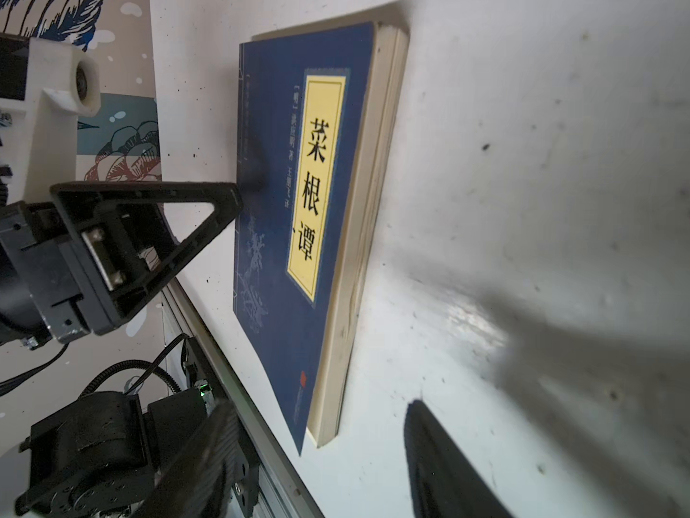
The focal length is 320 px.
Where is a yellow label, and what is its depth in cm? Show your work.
Location: (324, 87)
Edges: (297, 283), (326, 75)
Size in pixels = sqrt((326 - 297)**2 + (283 - 75)**2) = 210 px
Actual size ~ 9.1 cm
Distance from the camera = focal length * actual size / size in pixels = 320 * 9.1 / 210 = 13.9 cm
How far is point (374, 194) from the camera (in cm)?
12.9
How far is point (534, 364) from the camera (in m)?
0.091
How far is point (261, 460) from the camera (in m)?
0.268
